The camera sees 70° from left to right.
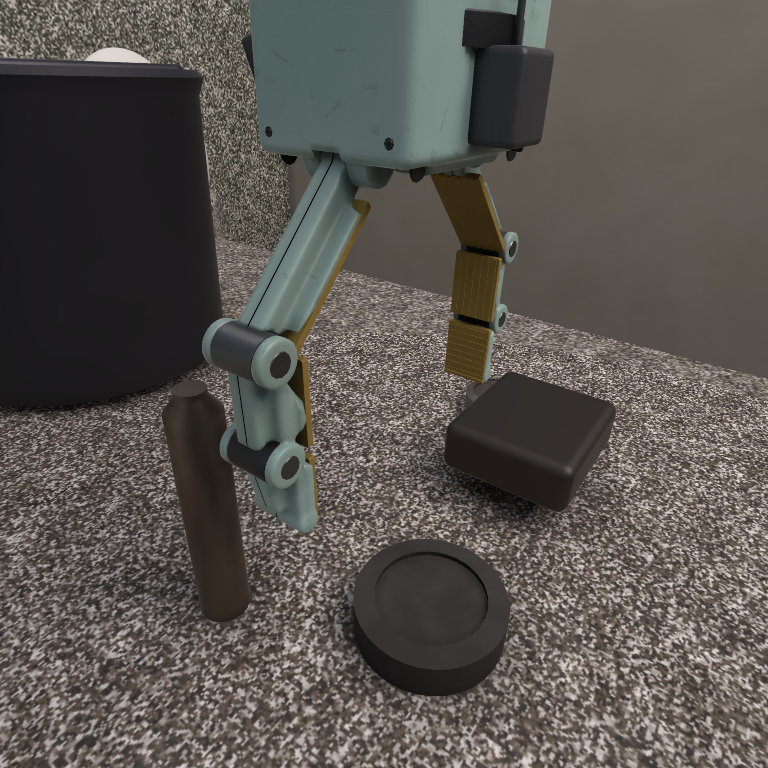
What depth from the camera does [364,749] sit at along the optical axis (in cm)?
32.4

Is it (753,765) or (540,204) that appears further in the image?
(540,204)

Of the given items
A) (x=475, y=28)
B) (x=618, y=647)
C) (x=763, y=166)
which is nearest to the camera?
(x=475, y=28)

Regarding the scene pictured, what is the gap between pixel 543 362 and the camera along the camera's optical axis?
774 millimetres

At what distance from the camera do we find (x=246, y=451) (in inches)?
9.23

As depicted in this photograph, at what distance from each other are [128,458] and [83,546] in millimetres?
120

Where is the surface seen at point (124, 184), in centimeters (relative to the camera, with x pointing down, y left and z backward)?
(-20.3, 26.5, -55.8)

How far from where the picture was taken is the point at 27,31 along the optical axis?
163.3 centimetres

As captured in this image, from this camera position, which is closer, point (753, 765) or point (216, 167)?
point (753, 765)

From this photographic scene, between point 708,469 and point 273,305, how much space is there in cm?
53.5

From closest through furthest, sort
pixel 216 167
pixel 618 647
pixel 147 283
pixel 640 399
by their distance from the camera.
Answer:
1. pixel 618 647
2. pixel 147 283
3. pixel 640 399
4. pixel 216 167

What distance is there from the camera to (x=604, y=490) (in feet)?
1.756

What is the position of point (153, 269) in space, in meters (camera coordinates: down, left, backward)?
(-0.129, 0.259, -0.615)

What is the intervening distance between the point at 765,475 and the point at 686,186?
4.820 feet

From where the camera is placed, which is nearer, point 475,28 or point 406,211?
point 475,28

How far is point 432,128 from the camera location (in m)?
0.204

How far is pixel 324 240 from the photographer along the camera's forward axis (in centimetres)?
22.2

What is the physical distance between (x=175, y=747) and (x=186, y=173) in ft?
1.822

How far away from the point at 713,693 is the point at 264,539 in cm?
34.3

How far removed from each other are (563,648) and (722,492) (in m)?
0.268

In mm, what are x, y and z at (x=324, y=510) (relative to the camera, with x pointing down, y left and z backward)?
(116, 54, -500)

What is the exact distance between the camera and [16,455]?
0.559 m

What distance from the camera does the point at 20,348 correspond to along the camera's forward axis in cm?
58.5
